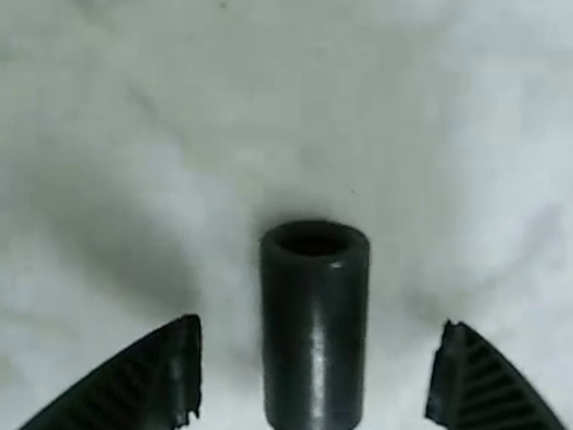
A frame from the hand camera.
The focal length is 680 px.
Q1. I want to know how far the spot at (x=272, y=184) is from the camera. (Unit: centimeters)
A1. 12.5 cm.

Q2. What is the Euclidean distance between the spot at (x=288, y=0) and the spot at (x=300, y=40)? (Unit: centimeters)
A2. 0.7 cm.

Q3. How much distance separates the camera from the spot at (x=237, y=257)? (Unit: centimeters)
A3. 13.1 cm.

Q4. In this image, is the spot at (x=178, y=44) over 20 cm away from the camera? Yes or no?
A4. No.

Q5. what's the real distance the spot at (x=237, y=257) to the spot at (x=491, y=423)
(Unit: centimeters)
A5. 5.4 cm.

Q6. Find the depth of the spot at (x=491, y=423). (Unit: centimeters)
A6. 10.1 cm.

